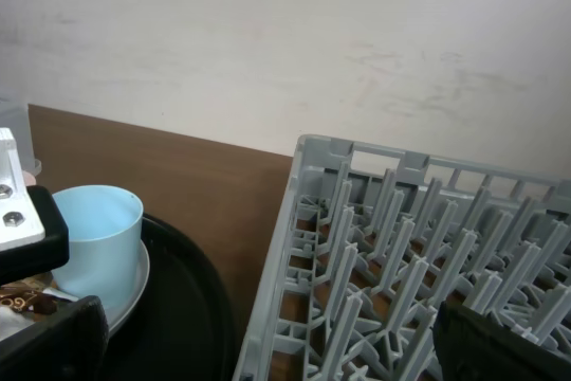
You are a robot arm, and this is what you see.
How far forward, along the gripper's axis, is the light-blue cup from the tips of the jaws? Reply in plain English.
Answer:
The forward distance from the fingertips along the approach axis to the light-blue cup is 0.188 m.
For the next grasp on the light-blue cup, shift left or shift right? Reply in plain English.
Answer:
With the gripper as reference, the light-blue cup sits to the left.
